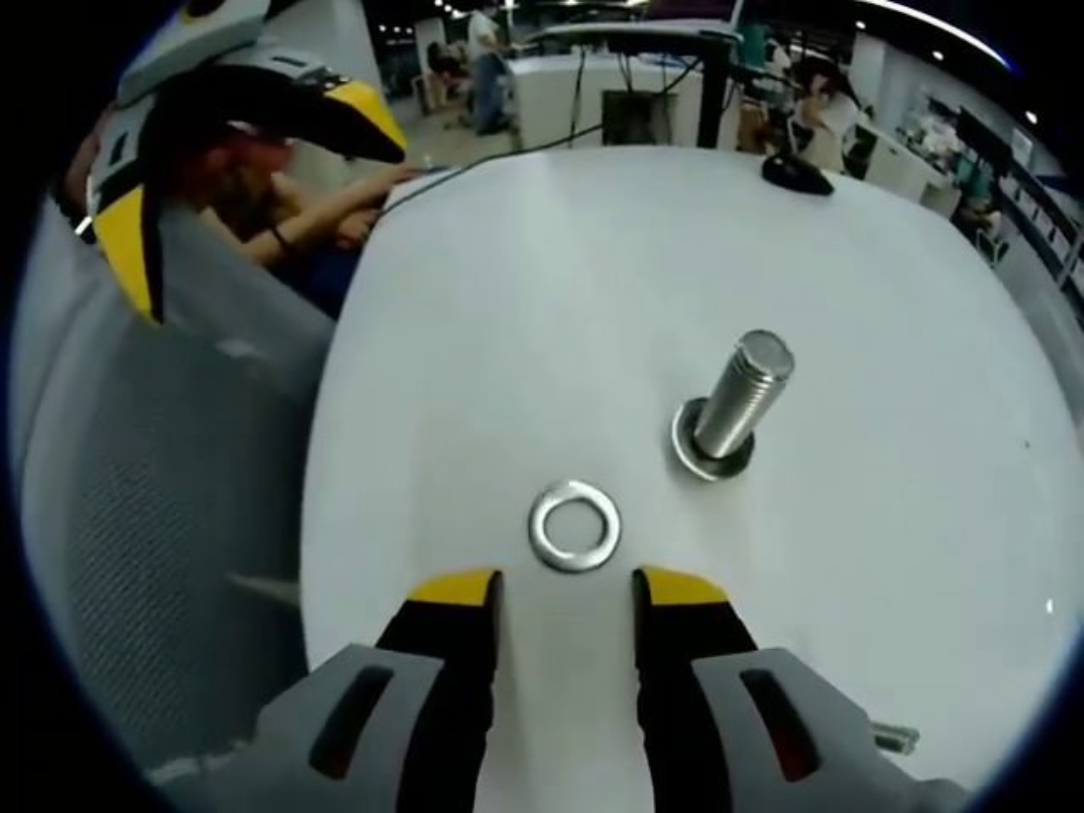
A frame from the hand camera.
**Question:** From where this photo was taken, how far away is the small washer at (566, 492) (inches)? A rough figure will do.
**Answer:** approx. 6 inches

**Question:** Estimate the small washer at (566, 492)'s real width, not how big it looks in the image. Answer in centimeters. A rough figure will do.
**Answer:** approx. 3 centimeters

